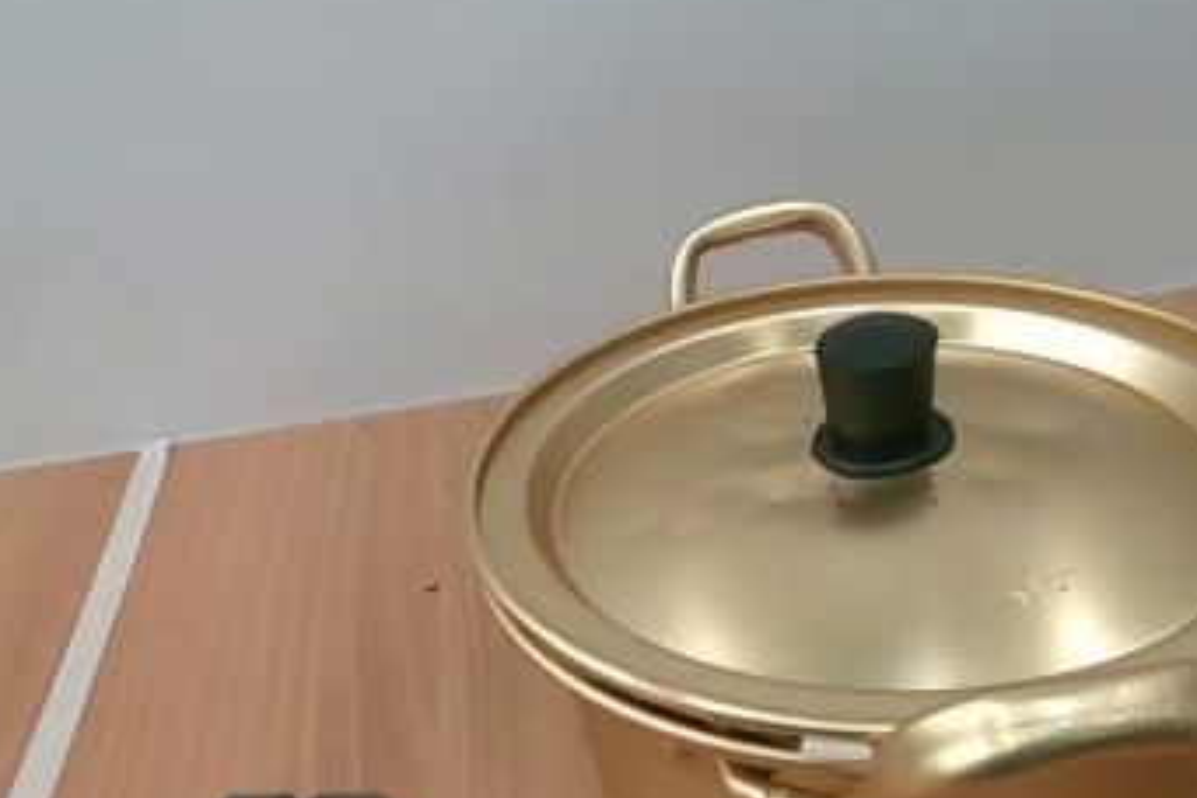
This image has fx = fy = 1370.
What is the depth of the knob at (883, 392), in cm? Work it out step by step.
Real size ≈ 3.1 cm
Edge pixels: (883, 313), (883, 474)
Apparent size = 474 − 313 = 161 px
Depth = focal length × real size ÷ apparent size = 1370 × 3.1 ÷ 161 = 26.4 cm
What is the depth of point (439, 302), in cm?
48.2
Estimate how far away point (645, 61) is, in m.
0.435
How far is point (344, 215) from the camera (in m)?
0.465
